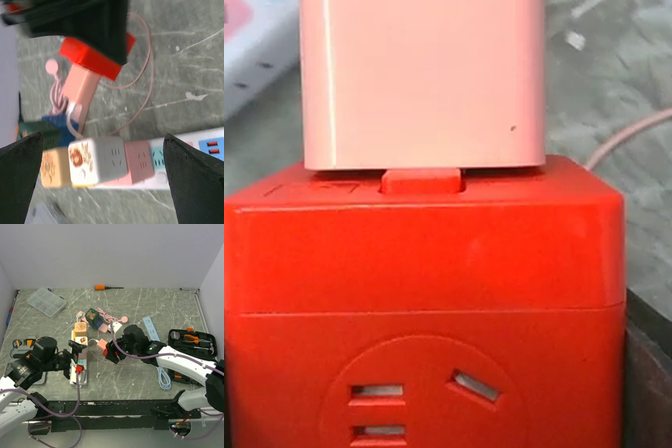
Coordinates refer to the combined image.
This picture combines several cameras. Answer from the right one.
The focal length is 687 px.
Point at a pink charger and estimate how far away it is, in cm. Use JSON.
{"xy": [420, 37], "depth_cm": 11.0}
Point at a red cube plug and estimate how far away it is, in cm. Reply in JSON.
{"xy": [420, 431], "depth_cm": 9.8}
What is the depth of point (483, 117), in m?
0.110
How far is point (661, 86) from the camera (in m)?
0.265
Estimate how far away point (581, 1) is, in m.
0.272
